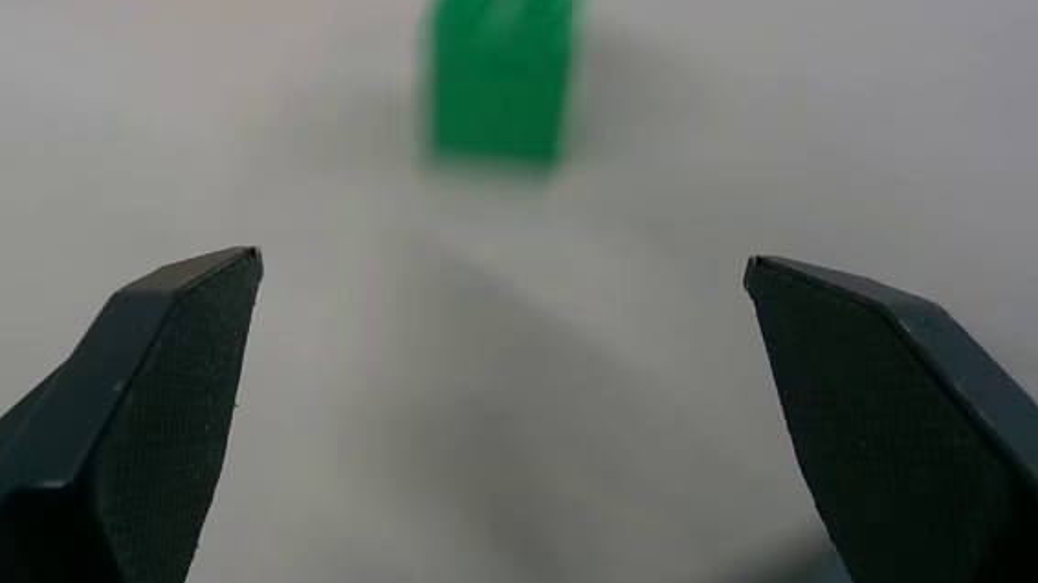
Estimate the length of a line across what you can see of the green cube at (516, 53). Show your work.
Physical span: about 3.1 cm
Edges: (432, 46), (572, 58)
Span in the image = sqrt((572 - 432)^2 + (58 - 46)^2) = 141 px
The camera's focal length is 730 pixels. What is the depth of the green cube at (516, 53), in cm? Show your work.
Depth = focal length * physical span / span in the image = 730 * 3.1 / 141 = 16.0 cm
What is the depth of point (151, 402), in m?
0.07
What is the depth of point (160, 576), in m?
0.07
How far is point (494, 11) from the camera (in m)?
0.16
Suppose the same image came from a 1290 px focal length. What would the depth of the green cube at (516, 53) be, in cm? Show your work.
Depth = focal length * physical span / span in the image = 1290 * 3.1 / 141 = 28.4 cm
